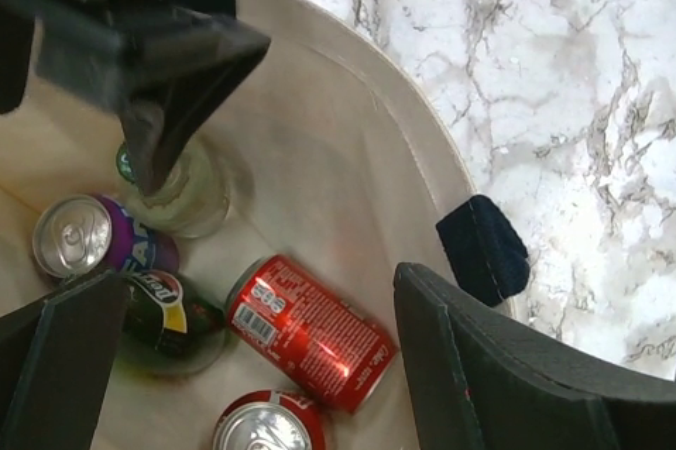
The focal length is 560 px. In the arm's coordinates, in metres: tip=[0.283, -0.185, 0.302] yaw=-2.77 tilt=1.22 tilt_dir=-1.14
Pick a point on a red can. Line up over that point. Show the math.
Red can: pixel (333, 351)
Spot straight below the gripper: (328, 351)
Offset right in the picture ≈ 0.003 m
Offset up in the picture ≈ 0.000 m
Picture right, in the arm's axes = (cos(yaw), sin(yaw)) = (cos(-2.77), sin(-2.77)) = (-0.932, -0.363)
Picture up, in the arm's axes = (-sin(yaw), cos(yaw)) = (0.363, -0.932)
Move = offset right · picture right + offset up · picture up = 0.003 · (-0.932, -0.363) + 0.000 · (0.363, -0.932) = (-0.003, -0.001) m
New position = tip + move = (0.283, -0.185) + (-0.003, -0.001) = (0.280, -0.186) m
Distance to move = √((-0.003)² + (-0.001)²) = 0.003 m
Lined up to begin with (within 0.02 m)? 0.003 < 0.02, so yes
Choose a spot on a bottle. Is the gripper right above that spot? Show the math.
Bottle: pixel (189, 206)
Spot straight below the gripper: (328, 351)
Offset right in the picture ≈ -0.091 m
Offset up in the picture ≈ 0.098 m
Picture right, in the arm's axes = (cos(yaw), sin(yaw)) = (cos(-2.77), sin(-2.77)) = (-0.932, -0.363)
Picture up, in the arm's axes = (-sin(yaw), cos(yaw)) = (0.363, -0.932)
Move = offset right · picture right + offset up · picture up = -0.091 · (-0.932, -0.363) + 0.098 · (0.363, -0.932) = (0.120, -0.058) m
New position = tip + move = (0.283, -0.185) + (0.120, -0.058) = (0.403, -0.243) m
Distance to move = √(0.120² + (-0.058)²) = 0.133 m
Lined up (within 0.02 m)? 0.133 ≥ 0.02, so no
